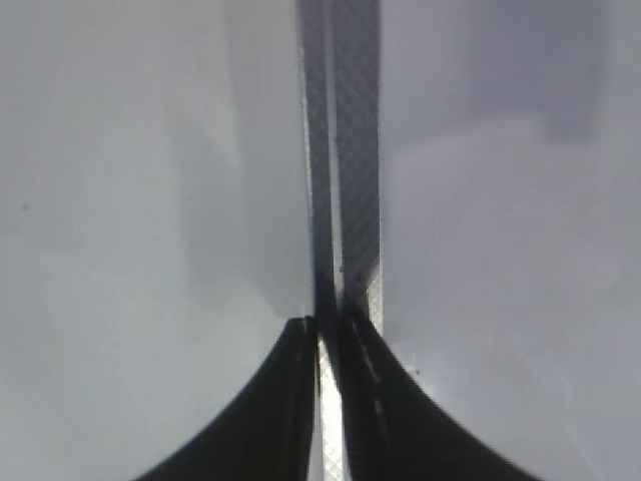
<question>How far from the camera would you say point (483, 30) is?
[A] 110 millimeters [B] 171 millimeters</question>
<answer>A</answer>
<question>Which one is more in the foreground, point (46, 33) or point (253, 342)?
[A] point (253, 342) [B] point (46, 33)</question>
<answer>B</answer>
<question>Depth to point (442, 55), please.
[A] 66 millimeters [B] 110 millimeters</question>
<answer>B</answer>
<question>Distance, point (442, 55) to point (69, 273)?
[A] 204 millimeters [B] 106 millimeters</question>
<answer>B</answer>
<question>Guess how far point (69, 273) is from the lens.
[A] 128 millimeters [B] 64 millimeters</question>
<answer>A</answer>
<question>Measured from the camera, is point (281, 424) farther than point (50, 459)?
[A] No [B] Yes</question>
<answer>A</answer>
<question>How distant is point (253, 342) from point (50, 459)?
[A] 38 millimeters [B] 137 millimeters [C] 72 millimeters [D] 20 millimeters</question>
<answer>C</answer>
